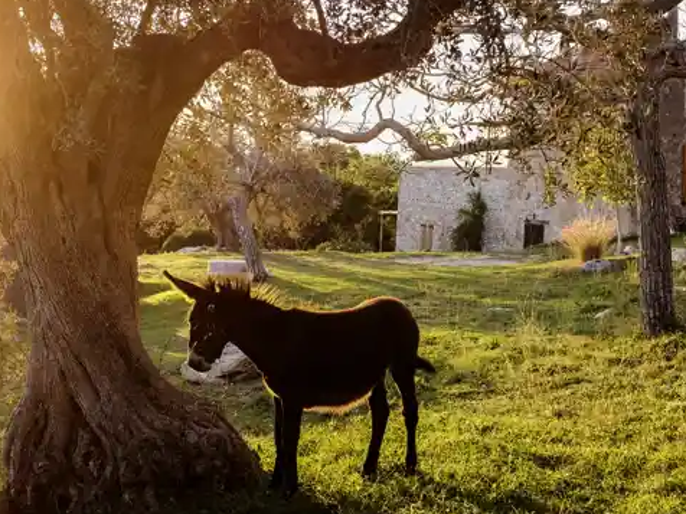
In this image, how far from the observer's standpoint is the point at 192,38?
9.12m

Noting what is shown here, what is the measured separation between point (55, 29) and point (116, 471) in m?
5.02

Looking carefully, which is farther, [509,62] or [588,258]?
[588,258]

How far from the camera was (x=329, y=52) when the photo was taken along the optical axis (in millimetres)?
8470

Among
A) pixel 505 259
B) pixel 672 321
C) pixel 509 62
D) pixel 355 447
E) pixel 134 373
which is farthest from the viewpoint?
pixel 505 259

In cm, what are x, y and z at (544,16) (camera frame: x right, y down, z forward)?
(182, -219, 744)

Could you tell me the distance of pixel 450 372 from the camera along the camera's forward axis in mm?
16942

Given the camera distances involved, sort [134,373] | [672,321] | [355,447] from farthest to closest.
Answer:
[672,321] → [355,447] → [134,373]

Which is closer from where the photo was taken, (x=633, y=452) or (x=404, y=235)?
(x=633, y=452)

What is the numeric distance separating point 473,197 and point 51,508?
1733 inches

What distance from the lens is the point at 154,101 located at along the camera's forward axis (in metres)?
9.29

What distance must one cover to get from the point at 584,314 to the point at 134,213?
578 inches

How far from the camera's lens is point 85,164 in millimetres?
9075

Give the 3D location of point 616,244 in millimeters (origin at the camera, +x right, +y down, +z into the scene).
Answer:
(11757, -615, 36322)

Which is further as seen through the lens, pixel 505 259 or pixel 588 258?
pixel 505 259

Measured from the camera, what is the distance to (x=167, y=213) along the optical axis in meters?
31.5

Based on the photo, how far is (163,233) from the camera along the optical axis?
52369 millimetres

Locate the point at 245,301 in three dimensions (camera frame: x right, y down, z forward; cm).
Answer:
(-102, 46, 855)

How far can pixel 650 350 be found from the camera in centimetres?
1656

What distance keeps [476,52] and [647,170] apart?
36.9ft

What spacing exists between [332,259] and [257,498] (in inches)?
1294

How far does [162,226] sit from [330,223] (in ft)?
44.3

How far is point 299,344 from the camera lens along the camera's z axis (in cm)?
856
